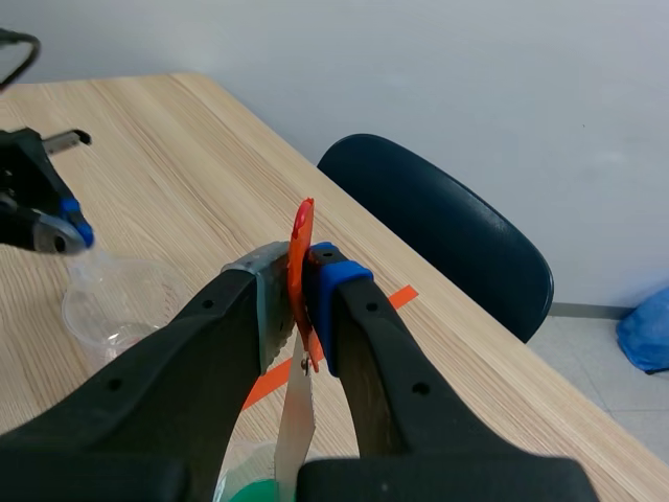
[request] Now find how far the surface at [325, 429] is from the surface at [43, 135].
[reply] 56.8 cm
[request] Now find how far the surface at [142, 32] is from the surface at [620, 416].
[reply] 182.2 cm
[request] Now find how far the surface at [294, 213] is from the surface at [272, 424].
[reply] 31.0 cm
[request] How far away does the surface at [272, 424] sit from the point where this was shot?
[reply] 37.8 cm
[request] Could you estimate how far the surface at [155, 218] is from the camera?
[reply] 52.5 cm
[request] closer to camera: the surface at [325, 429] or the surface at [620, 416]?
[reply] The surface at [325, 429]
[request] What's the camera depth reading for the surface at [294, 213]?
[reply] 60.2 cm
